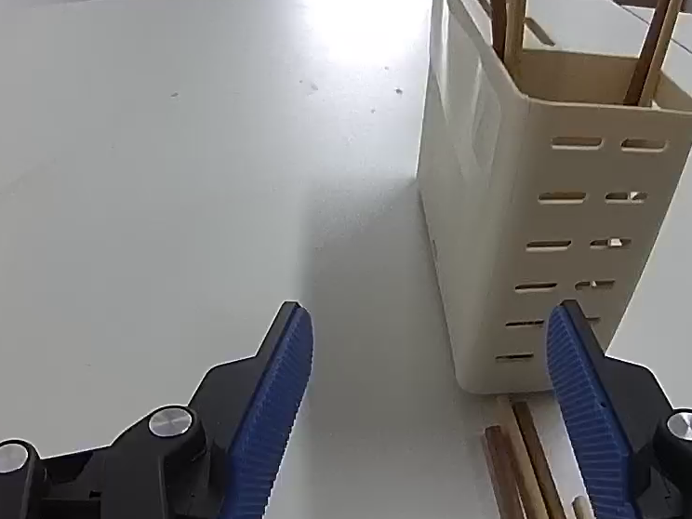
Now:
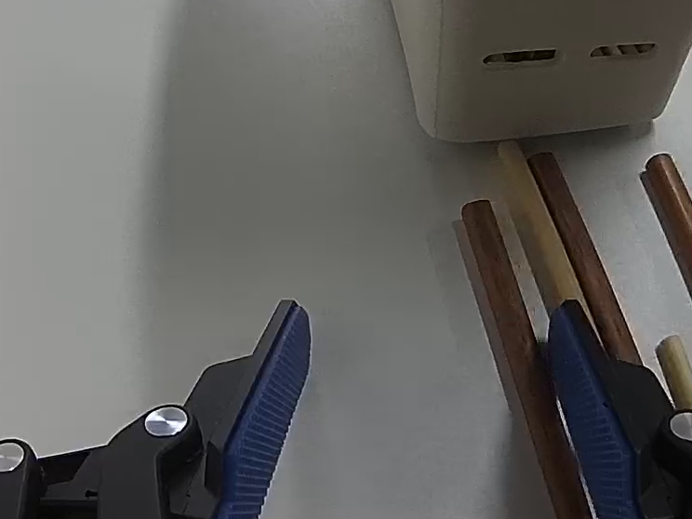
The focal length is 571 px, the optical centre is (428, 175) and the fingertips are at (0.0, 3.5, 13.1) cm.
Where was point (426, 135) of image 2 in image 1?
[459, 387]
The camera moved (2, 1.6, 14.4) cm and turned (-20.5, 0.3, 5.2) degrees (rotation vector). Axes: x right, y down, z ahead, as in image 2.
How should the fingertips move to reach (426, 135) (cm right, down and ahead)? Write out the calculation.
Same point in image 1: (459, 387)
Lens distortion: too large to triangulate
Depth ≈ 16.7 cm
Right of the camera = (x - centre x) × depth / focal length = (426 - 428) × 16.7 / 571 = -0.1 cm
Down from the camera = (y - centre y) × depth / focal length = (135 - 175) × 16.7 / 571 = -1.2 cm
Offset = (right, down, depth) - fingertips = (-0.1, -1.2, 16.7) - (0.0, 3.5, 13.1) = (-0.1, -4.7, 3.6) cm
Is that point where the fingertips would close? no
